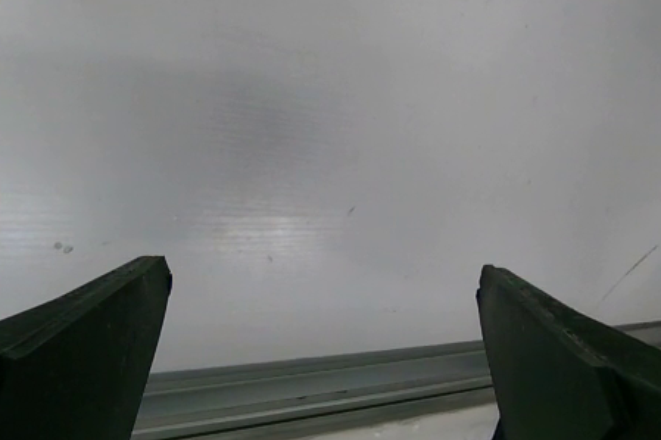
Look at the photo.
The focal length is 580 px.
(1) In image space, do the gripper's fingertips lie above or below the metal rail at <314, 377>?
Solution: above
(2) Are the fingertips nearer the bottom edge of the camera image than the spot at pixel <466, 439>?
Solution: no
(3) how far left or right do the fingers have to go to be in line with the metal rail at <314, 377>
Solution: left 15 millimeters
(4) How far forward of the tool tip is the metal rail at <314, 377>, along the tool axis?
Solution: 88 millimeters
